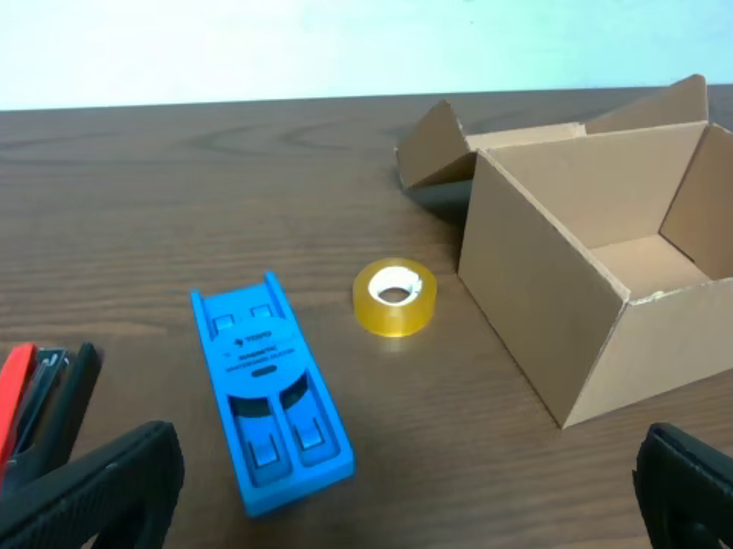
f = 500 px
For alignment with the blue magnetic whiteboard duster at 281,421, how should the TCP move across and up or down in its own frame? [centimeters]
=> To center the blue magnetic whiteboard duster at 281,421 on the tool axis, the gripper moves 6 cm left and 10 cm down.
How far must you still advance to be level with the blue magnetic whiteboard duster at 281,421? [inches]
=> Only counting the approach direction, the blue magnetic whiteboard duster at 281,421 is forward of the fingertip plane by 4 in.
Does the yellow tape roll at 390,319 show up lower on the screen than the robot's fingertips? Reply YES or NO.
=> NO.
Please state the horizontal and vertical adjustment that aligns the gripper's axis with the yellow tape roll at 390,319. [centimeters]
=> Aligning the claw with the yellow tape roll at 390,319 in the gripper frame takes 1 cm left and 9 cm down.
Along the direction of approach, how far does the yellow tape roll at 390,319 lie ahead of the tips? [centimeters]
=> Moving straight along its axis, the tool tip reaches the level of the yellow tape roll at 390,319 after 19 cm.
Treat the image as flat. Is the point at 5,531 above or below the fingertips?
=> In the image, the point at 5,531 is below the fingertips.
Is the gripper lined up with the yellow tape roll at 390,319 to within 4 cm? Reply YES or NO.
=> NO.
